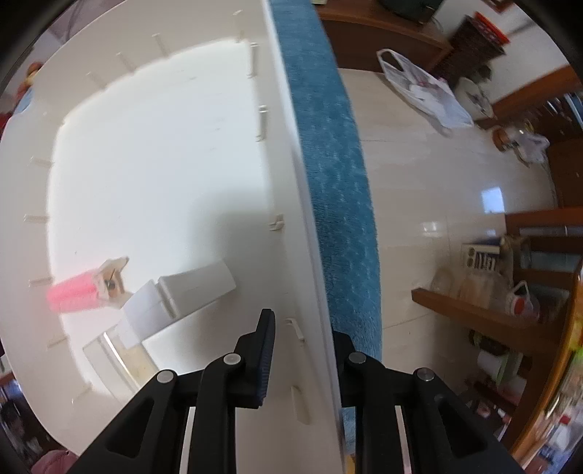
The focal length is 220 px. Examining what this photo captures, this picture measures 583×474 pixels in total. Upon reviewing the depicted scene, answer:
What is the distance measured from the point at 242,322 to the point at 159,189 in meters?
0.106

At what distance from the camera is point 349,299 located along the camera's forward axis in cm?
13.2

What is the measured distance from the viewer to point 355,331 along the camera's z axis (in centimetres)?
13.3

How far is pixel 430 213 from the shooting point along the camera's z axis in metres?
0.831

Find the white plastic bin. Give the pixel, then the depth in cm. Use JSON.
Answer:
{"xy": [306, 220], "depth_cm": 5.5}

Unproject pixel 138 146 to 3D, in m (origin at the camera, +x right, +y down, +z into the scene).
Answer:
(-0.118, -0.084, 0.122)

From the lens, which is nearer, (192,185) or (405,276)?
(192,185)

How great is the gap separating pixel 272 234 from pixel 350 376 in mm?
91

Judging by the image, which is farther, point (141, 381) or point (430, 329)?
point (430, 329)

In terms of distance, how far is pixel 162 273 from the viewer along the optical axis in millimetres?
130

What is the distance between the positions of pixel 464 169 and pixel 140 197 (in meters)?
1.291

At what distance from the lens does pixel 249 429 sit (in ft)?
0.467

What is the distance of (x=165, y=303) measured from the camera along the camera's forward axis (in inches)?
3.00

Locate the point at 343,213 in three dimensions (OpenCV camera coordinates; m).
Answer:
(0.028, -0.026, 0.128)

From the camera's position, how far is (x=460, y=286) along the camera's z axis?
72.1cm

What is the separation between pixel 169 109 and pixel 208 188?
79 mm

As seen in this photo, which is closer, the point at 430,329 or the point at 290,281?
the point at 290,281

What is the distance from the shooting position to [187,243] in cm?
13.1
